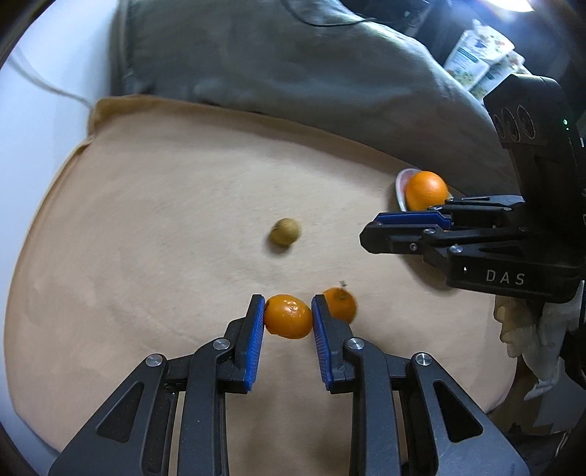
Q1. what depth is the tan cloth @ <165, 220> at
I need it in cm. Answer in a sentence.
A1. Seen from the camera, the tan cloth @ <165, 220> lies at a depth of 18.8 cm.

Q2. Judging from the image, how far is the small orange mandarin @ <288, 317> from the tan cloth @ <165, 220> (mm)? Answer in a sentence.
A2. The vector from the small orange mandarin @ <288, 317> to the tan cloth @ <165, 220> has a length of 153 mm.

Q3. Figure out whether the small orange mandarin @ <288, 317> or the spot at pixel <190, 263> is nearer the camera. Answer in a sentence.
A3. Out of the spot at pixel <190, 263> and the small orange mandarin @ <288, 317>, closest to the camera is the small orange mandarin @ <288, 317>.

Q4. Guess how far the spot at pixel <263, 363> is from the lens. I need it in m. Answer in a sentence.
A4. The spot at pixel <263, 363> appears at a camera distance of 0.160 m.

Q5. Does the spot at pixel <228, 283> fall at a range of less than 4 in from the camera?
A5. no

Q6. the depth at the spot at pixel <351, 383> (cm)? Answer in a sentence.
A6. From where the picture was taken, the spot at pixel <351, 383> is about 6.3 cm away.

